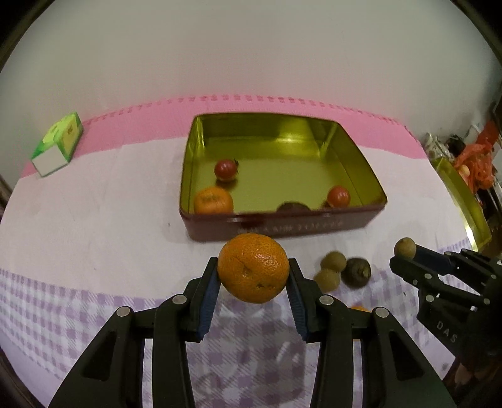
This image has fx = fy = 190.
If someone looked at this image through the back of the sheet, on which side of the dark fruit at (356, 274) would they see the orange at (253, 264), left or right?
Right
If this photo were flipped left to right, would the orange at (253, 264) appear to the right or left of the dark fruit at (356, 274)?
Right
To touch the orange at (253, 264), would the camera have to travel farther than the dark fruit at (356, 274) is from it?
No
